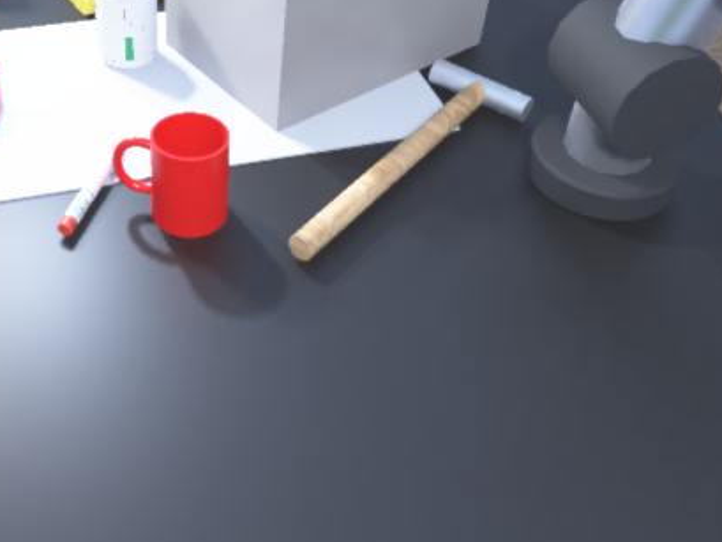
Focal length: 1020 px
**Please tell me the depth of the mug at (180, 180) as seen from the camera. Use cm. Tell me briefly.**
In camera coordinates, the mug at (180, 180) has a depth of 86.3cm.

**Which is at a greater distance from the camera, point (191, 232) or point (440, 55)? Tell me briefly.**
Of the pair point (191, 232) and point (440, 55), the one farther out is point (440, 55).

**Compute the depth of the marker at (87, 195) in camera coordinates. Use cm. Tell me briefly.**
From where the picture was taken, the marker at (87, 195) is about 91.0cm away.

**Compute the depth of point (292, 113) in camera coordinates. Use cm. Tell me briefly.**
Looking through the camera, point (292, 113) is about 102.8cm away.

